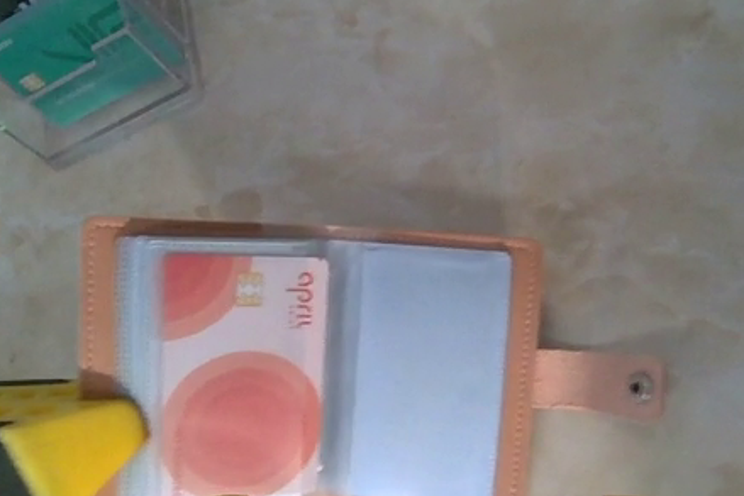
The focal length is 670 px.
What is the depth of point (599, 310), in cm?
24.7
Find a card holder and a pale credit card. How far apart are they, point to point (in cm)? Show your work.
Card holder: pixel (422, 364), depth ~ 22.8 cm
Pale credit card: pixel (243, 381), depth ~ 21.8 cm
Offset across the image ~ 5.9 cm
Depth offset = 22.8 - 21.8 = 1.0 cm
Distance = sqrt(offset across the image**2 + depth offset**2) = sqrt(5.9**2 + 1.0**2) = 6.0 cm
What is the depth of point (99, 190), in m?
0.36
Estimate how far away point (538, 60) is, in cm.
27.3
